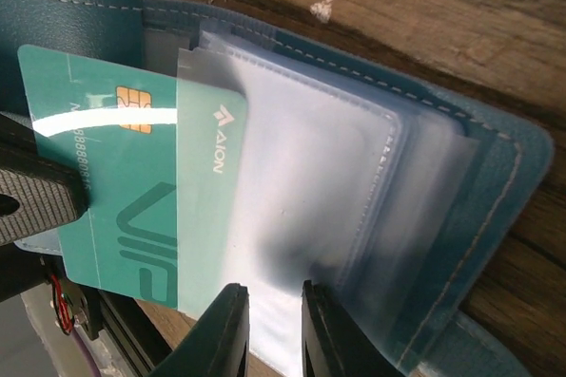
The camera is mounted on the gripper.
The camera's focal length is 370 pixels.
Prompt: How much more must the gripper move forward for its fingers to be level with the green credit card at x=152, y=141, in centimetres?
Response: 1.5 centimetres

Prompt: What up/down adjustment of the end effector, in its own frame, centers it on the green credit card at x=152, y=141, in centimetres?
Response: 3.9 centimetres up

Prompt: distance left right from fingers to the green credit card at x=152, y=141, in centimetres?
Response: 3.1 centimetres left

